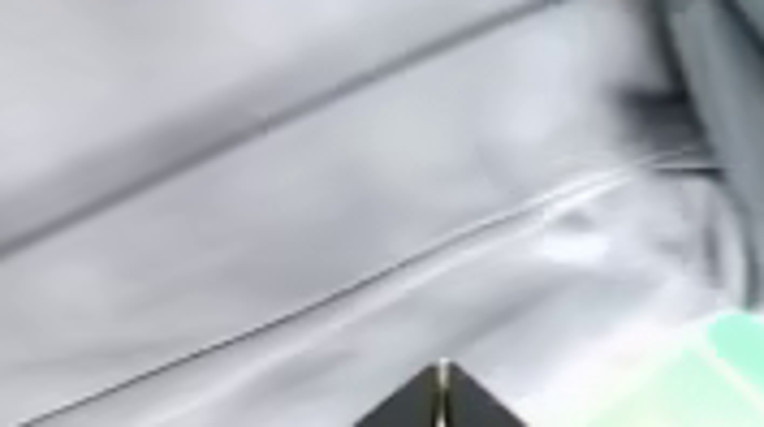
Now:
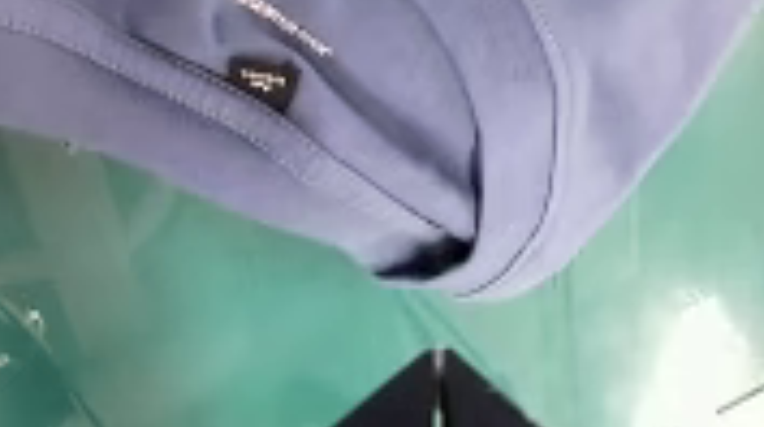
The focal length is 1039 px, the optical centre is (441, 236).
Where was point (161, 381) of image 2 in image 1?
out of view
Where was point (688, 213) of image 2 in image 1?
out of view
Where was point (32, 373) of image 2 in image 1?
out of view
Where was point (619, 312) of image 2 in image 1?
out of view
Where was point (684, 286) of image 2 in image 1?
out of view
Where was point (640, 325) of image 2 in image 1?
out of view
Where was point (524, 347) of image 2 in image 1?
out of view
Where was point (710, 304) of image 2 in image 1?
out of view
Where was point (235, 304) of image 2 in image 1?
out of view
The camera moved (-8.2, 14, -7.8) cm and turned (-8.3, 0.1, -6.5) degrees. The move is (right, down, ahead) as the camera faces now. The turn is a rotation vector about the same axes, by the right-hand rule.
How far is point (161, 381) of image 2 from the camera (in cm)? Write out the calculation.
In image 1: out of view, so can't triangulate
Estimated depth ≈ 33.2 cm
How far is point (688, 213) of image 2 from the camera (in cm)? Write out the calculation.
In image 1: out of view, so can't triangulate
Estimated depth ≈ 42.9 cm
